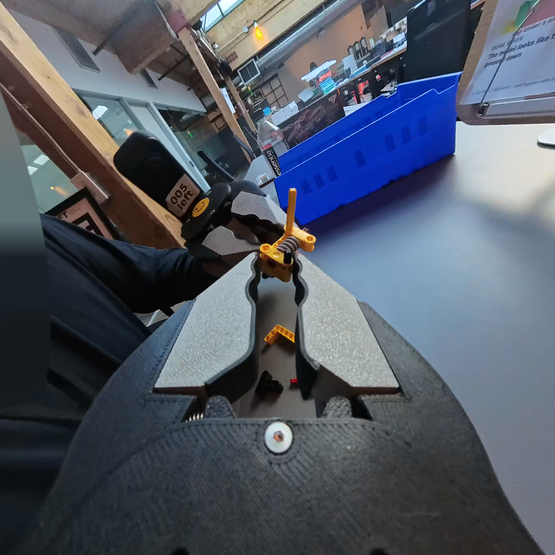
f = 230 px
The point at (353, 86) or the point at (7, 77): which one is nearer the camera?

the point at (7, 77)

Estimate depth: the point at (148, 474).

44 millimeters

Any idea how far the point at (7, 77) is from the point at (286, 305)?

1215 millimeters

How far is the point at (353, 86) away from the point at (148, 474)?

5560 millimeters

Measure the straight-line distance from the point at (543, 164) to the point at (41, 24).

5111 millimeters

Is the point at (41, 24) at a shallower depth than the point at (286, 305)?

no

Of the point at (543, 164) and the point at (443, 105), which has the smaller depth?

the point at (543, 164)

